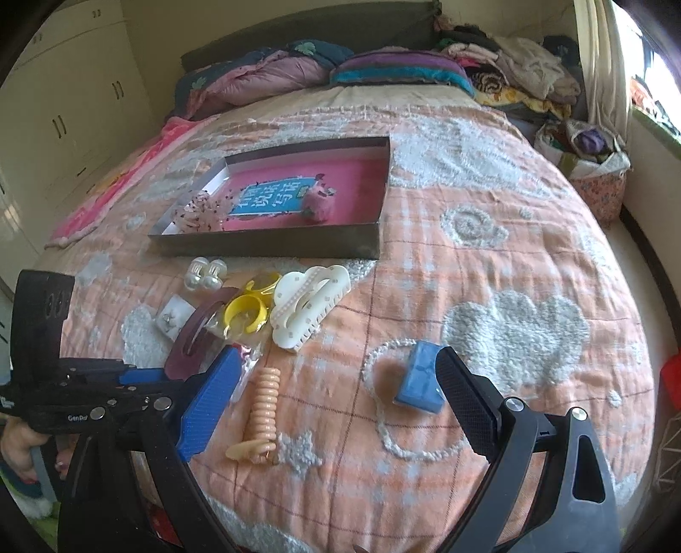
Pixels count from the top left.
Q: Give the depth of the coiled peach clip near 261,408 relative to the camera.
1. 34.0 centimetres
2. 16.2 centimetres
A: 2.
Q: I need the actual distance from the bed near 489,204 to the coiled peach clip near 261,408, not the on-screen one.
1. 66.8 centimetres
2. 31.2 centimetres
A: 2.
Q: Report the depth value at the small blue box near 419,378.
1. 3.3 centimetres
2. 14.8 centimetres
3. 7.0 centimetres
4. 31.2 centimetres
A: 2.
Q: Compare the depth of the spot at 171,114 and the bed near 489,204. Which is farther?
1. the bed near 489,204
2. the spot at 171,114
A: 2.
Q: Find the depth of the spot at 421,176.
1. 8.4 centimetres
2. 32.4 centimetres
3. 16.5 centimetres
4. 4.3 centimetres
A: 2.
